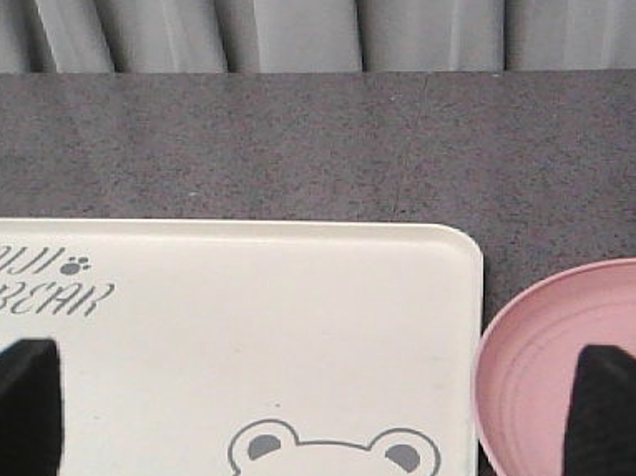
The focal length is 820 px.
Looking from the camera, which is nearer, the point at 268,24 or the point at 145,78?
the point at 268,24

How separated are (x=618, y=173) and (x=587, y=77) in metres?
0.153

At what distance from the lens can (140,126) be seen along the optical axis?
2.368 feet

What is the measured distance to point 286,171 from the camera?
63.4 centimetres

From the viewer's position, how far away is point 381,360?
45.8 centimetres

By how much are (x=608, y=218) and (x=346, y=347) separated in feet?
0.664

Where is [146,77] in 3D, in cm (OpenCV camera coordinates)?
(-16.8, -15.8, 80.3)

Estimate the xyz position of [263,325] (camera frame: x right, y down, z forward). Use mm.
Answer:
(-32, 52, 491)

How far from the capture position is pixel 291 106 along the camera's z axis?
718 millimetres

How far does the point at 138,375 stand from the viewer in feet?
1.548

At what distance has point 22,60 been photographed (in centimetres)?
84.3

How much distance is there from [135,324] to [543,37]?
0.439 meters

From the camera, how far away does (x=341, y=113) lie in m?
0.700

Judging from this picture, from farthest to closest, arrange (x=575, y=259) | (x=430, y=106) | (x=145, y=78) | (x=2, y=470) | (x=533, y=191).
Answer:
(x=145, y=78)
(x=430, y=106)
(x=533, y=191)
(x=575, y=259)
(x=2, y=470)

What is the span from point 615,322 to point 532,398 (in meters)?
0.070

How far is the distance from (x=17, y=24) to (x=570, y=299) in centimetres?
62.6

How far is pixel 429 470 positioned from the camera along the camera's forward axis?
0.399 metres

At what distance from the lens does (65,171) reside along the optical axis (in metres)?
0.672

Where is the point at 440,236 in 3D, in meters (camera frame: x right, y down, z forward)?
(0.079, -0.001, 0.528)

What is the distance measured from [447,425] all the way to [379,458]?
1.53 inches

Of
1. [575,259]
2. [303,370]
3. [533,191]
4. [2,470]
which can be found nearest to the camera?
[2,470]

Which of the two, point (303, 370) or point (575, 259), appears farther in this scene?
point (575, 259)
